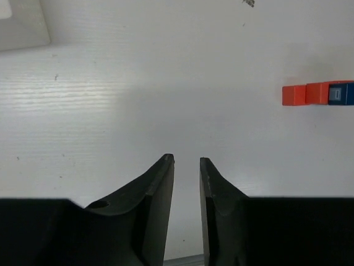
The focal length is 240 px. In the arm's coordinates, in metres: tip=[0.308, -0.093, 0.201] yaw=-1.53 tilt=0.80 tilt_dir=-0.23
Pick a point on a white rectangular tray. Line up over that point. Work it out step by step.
White rectangular tray: at (22, 21)
Where the gripper would land: (153, 129)
Gap right in the image ~ -0.124 m
Gap up in the image ~ 0.107 m
Image right, in the arm's axes = (cos(yaw), sin(yaw)) = (cos(-1.53), sin(-1.53)) = (0.041, -0.999)
Image up, in the arm's axes = (-sin(yaw), cos(yaw)) = (0.999, 0.041)
Move = gap right * image right + gap up * image up = -0.124 * (0.041, -0.999) + 0.107 * (0.999, 0.041) = (0.102, 0.128) m
Target = tip + move = (0.308, -0.093) + (0.102, 0.128) = (0.410, 0.035) m
Length of the move = sqrt(0.102**2 + 0.128**2) = 0.164 m
Lined up before the move (within 0.02 m)? 0.164 >= 0.02, so no
